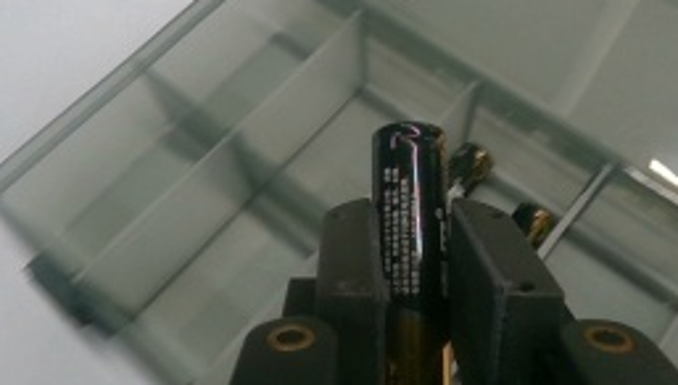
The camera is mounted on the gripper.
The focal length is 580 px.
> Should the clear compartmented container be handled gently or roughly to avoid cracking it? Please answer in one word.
Gently
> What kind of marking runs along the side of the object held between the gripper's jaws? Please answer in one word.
Text
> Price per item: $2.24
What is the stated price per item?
The stated price per item is $2.24.
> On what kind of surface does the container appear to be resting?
The container appears to be resting on a plain, pale surface.
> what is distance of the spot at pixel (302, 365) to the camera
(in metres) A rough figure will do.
0.07 m
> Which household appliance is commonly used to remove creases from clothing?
A clothes iron
